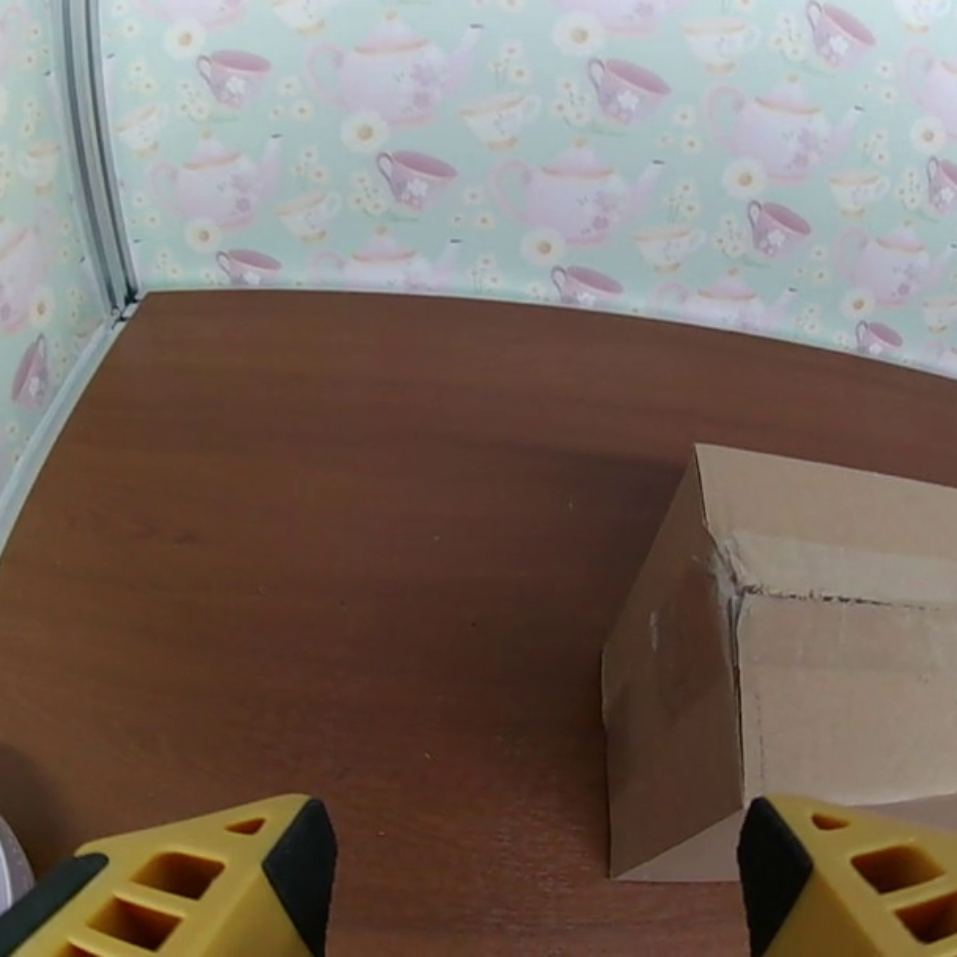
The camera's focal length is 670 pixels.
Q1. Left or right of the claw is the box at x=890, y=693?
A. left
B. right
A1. B

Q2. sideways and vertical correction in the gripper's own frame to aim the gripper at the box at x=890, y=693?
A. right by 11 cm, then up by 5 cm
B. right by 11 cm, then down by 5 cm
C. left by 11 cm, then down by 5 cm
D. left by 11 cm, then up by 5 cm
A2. B

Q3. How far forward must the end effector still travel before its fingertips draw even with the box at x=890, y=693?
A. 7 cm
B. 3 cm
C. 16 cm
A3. A

